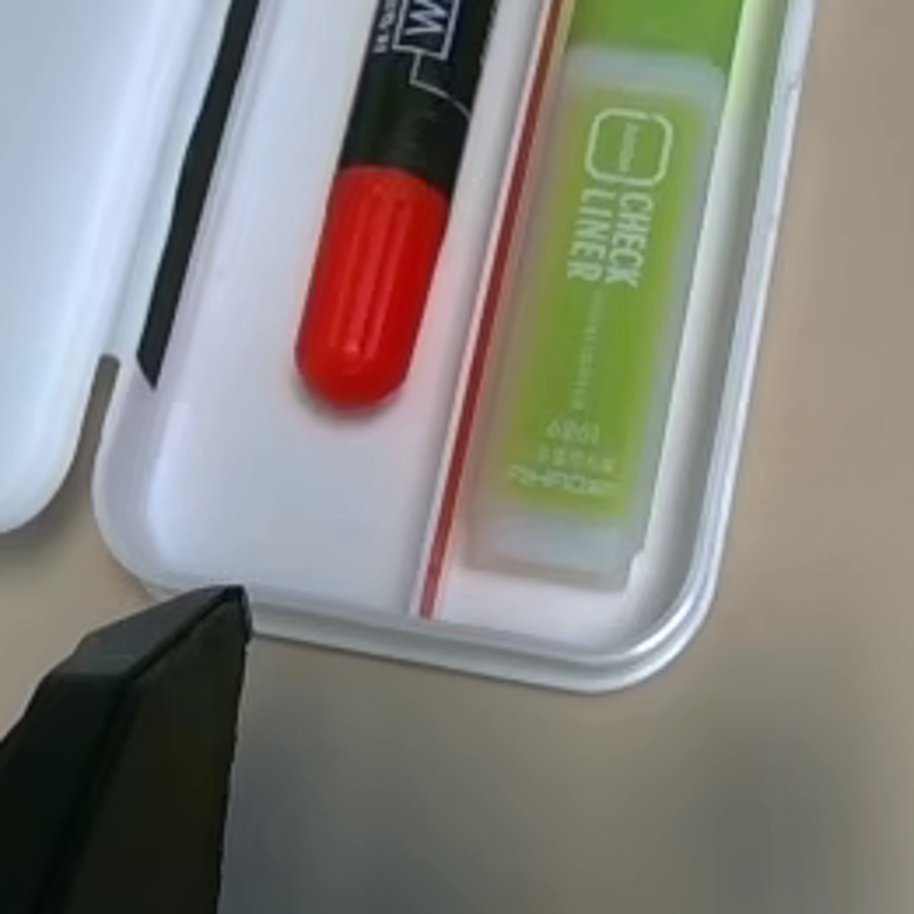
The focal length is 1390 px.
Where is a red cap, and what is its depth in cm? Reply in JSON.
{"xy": [386, 218], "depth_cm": 19.6}
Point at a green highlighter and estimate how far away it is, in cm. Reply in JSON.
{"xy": [628, 141], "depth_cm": 20.3}
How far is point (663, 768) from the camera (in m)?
0.189
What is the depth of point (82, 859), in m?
0.085
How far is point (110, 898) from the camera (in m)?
0.089
